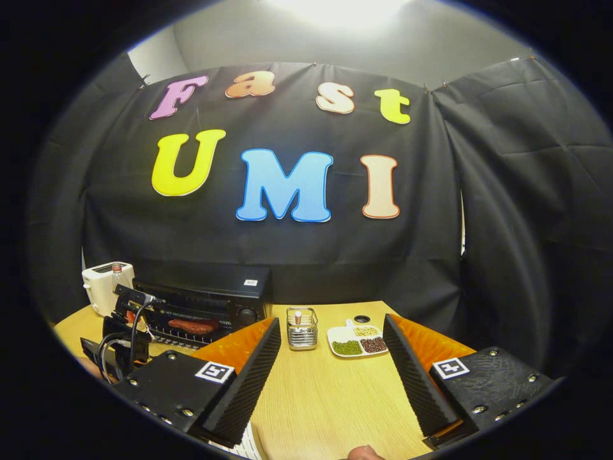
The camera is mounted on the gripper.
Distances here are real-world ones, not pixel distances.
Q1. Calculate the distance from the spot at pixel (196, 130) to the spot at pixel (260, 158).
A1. 35.3 centimeters

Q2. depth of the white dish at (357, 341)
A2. 42.9 centimeters

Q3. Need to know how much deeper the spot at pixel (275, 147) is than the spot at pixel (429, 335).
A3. 61.5 centimeters

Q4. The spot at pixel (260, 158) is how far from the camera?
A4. 70.5 centimeters

